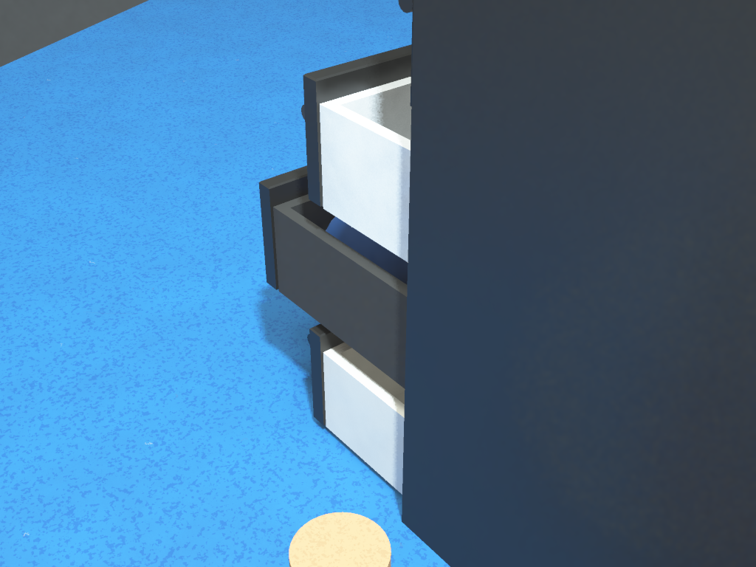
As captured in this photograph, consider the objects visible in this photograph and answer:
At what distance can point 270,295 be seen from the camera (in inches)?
31.11

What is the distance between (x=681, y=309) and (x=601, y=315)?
0.040 m

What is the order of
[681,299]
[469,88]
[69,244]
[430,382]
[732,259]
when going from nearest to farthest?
1. [732,259]
2. [681,299]
3. [469,88]
4. [430,382]
5. [69,244]

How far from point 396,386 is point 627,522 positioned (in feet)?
0.898

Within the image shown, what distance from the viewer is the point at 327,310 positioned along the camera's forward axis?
582 millimetres

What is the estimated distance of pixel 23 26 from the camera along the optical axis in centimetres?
273.1

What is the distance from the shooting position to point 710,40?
294 mm

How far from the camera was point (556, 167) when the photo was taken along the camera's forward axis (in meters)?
0.366

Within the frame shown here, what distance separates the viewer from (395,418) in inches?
22.13

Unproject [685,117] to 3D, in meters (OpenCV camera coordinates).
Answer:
(0.104, -0.056, 0.311)

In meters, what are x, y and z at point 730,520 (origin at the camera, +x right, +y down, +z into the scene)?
(0.138, 0.093, 0.359)

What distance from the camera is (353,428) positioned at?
0.611m

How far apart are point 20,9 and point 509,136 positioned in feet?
8.794

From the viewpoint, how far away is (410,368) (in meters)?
0.506

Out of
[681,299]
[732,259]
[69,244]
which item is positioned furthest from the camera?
[69,244]

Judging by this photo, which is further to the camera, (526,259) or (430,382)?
(430,382)

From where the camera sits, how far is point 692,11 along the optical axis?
0.295m

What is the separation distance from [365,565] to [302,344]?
0.473 m

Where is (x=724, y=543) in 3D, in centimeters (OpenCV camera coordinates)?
(13.9, 10.4, 36.6)

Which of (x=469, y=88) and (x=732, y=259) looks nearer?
(x=732, y=259)

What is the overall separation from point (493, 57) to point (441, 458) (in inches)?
9.35

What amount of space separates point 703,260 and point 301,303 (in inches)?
12.86
